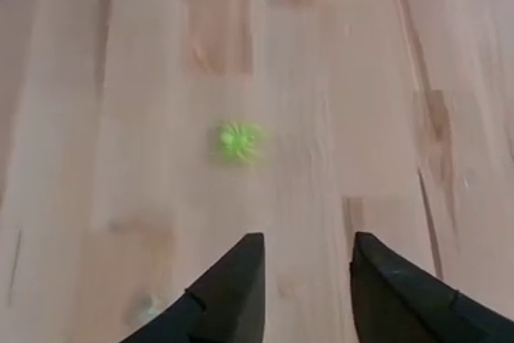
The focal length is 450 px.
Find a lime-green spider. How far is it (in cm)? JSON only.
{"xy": [241, 135], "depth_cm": 24.9}
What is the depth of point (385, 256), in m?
0.092
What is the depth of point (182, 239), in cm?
22.7
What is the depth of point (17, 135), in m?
0.246
